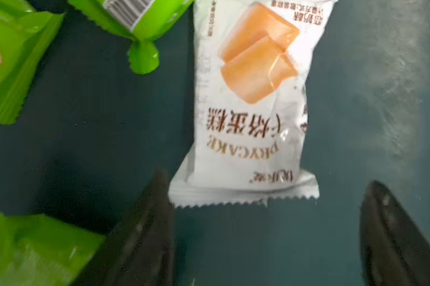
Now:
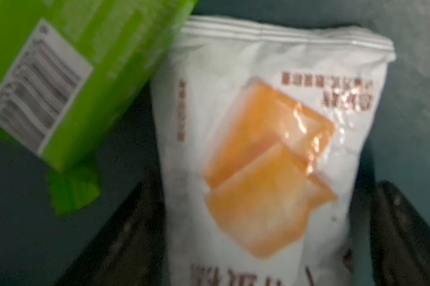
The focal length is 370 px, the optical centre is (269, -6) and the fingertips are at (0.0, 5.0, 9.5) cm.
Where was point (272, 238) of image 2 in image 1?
[258, 91]
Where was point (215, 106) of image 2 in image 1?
[231, 16]
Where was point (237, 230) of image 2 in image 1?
[238, 87]
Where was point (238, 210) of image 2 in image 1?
[239, 75]
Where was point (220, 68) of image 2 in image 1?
out of view
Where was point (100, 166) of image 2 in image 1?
[160, 49]
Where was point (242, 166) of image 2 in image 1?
[244, 49]
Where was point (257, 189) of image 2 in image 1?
[252, 62]
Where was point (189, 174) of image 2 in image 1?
[212, 55]
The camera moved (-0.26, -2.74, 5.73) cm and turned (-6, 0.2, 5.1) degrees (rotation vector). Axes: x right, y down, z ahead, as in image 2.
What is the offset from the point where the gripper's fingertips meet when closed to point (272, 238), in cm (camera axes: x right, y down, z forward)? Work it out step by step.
Match in image 1: (258, 91)
Lens distortion: small
With the camera's turn undone = (258, 91) rotated by (6, -0.2, -5.1) degrees = (264, 51)
Disparity in y = 51 - 238 = -187 px
Pixels from centre = 51 - (-6) = 57 px
Depth = (focal length * move down - pixels from centre * move ahead) / disparity = (370 * (-2.74) - 57 * 5.73) / (-187) = (-1013.8 - 326.61) / (-187) = -1340.41 / (-187) = 7.2 cm
Right of the camera ~ 0.0 cm
Down from the camera ~ 4.4 cm
Offset = (right, down, depth) - fingertips = (0.0, 4.4, 7.2) - (0.0, 5.0, 9.5) = (0.0, -0.6, -2.3) cm
Between the fingers? maybe
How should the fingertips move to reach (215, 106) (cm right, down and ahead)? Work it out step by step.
Match in image 1: (231, 16)
Lens distortion: small
With the camera's turn undone = (231, 16) rotated by (6, -0.2, -5.1) degrees = (230, -19)
Disparity in y = -19 - 106 = -125 px
Pixels from centre = -19 - (-6) = -13 px
Depth = (focal length * move down - pixels from centre * move ahead) / disparity = (370 * (-2.74) - (-13) * 5.73) / (-125) = (-1013.8 - (-74.49)) / (-125) = -939.31 / (-125) = 7.5 cm
Right of the camera ~ -1.1 cm
Down from the camera ~ 2.1 cm
Offset = (right, down, depth) - fingertips = (-1.1, 2.1, 7.5) - (0.0, 5.0, 9.5) = (-1.1, -2.9, -2.0) cm
Between the fingers? no
